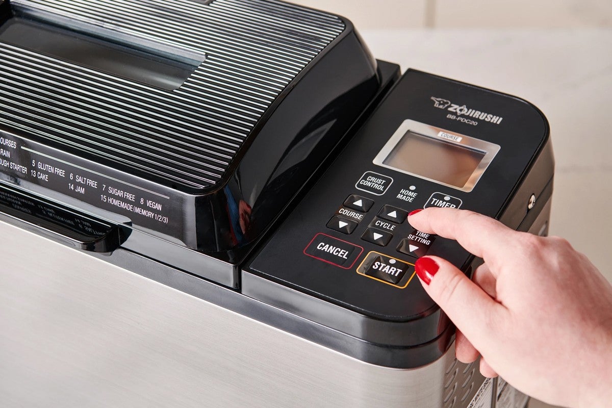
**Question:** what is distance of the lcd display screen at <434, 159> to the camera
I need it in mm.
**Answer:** 652 mm

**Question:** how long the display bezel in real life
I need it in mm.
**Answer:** 64 mm

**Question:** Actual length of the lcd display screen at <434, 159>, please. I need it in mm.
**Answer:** 53 mm

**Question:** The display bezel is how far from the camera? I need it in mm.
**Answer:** 663 mm

